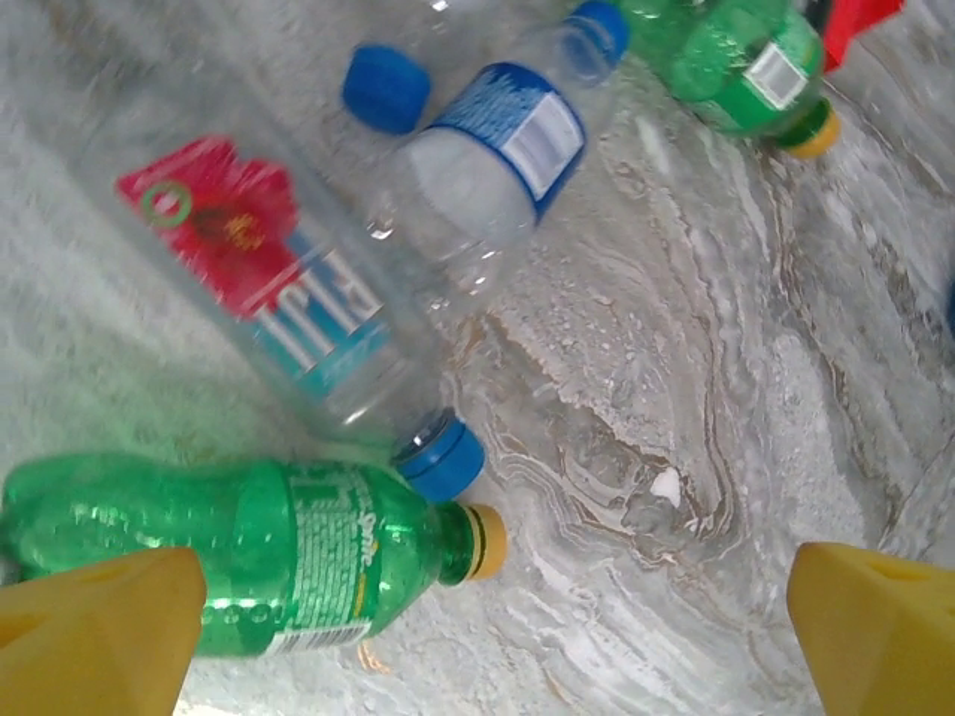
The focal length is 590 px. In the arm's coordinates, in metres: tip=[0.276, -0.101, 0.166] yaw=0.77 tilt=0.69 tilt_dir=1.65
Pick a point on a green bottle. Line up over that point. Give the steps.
Green bottle: pixel (317, 551)
Where the gripper would land: (341, 490)
Error right in the image ≈ -0.009 m
Error up in the image ≈ -0.016 m
Image right, in the arm's axes = (cos(yaw), sin(yaw)) = (cos(0.77), sin(0.77)) = (0.718, 0.696)
Image up, in the arm's axes = (-sin(yaw), cos(yaw)) = (-0.696, 0.718)
Move = error right × image right + error up × image up = -0.009 × (0.718, 0.696) + (-0.016) × (-0.696, 0.718) = (0.005, -0.018) m
Goal = tip + move = (0.276, -0.101) + (0.005, -0.018) = (0.281, -0.119) m
Length of the move = √(0.005² + (-0.018)²) = 0.019 m
Lined up already (within 0.02 m)? 0.019 < 0.02, so yes
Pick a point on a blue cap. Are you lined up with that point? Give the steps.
Blue cap: pixel (385, 88)
Where the gripper would land: (341, 490)
Error right in the image ≈ 0.016 m
Error up in the image ≈ 0.138 m
Image right, in the arm's axes = (cos(yaw), sin(yaw)) = (cos(0.77), sin(0.77)) = (0.718, 0.696)
Image up, in the arm's axes = (-sin(yaw), cos(yaw)) = (-0.696, 0.718)
Move = error right × image right + error up × image up = 0.016 × (0.718, 0.696) + 0.138 × (-0.696, 0.718) = (-0.085, 0.110) m
Goal = tip + move = (0.276, -0.101) + (-0.085, 0.110) = (0.191, 0.009) m
Length of the move = √((-0.085)² + 0.110²) = 0.139 m
Lined up (within 0.02 m)? 0.139 ≥ 0.02, so no
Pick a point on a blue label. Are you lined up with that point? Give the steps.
Blue label: pixel (512, 111)
Where the gripper would land: (341, 490)
Error right in the image ≈ 0.057 m
Error up in the image ≈ 0.131 m
Image right, in the arm's axes = (cos(yaw), sin(yaw)) = (cos(0.77), sin(0.77)) = (0.718, 0.696)
Image up, in the arm's axes = (-sin(yaw), cos(yaw)) = (-0.696, 0.718)
Move = error right × image right + error up × image up = 0.057 × (0.718, 0.696) + 0.131 × (-0.696, 0.718) = (-0.050, 0.134) m
Goal = tip + move = (0.276, -0.101) + (-0.050, 0.134) = (0.226, 0.033) m
Length of the move = √((-0.050)² + 0.134²) = 0.143 m
Lined up (within 0.02 m)? 0.143 ≥ 0.02, so no
